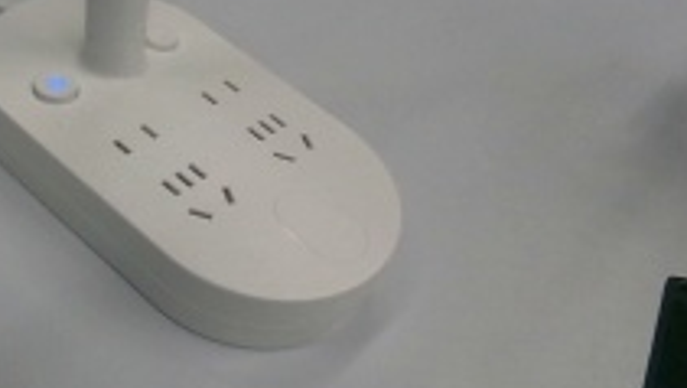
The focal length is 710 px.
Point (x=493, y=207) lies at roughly 32cm from the camera.
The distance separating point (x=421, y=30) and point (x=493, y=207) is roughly 13cm.
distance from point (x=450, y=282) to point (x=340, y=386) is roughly 7cm
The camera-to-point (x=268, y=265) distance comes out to 22cm.
